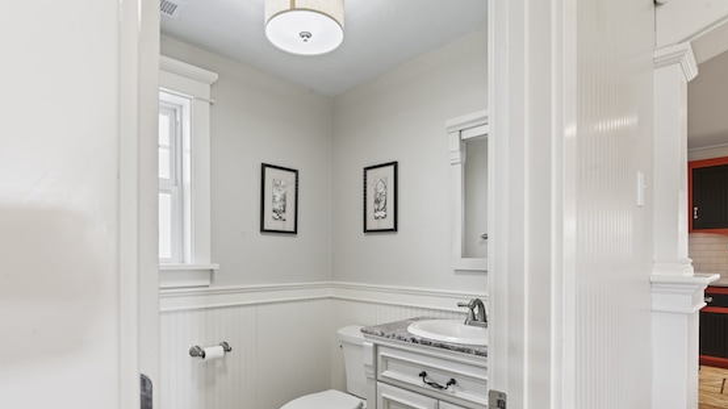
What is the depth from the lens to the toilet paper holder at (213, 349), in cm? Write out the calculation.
Edges: (189, 354), (232, 348)
True span across the line of sight ≈ 23.3 cm
Span in the image = √((232 - 189)² + (354 - 348)²) = 43 px
Focal length ≈ 400 px
Distance from the camera = focal length · true span / span in the image = 400 · 23.3 / 43 = 216.7 cm
